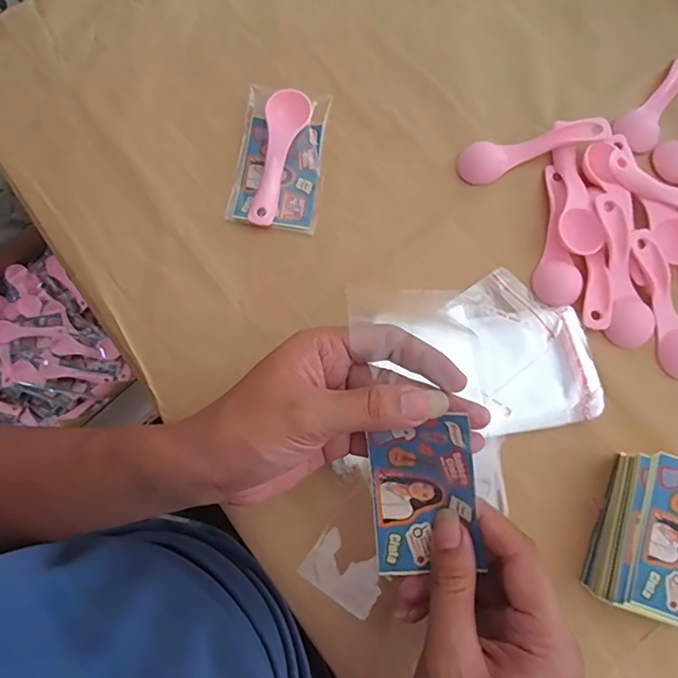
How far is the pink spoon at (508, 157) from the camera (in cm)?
37.0
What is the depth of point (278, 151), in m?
0.368
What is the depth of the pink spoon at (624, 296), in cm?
34.9
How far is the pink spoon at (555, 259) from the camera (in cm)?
35.6
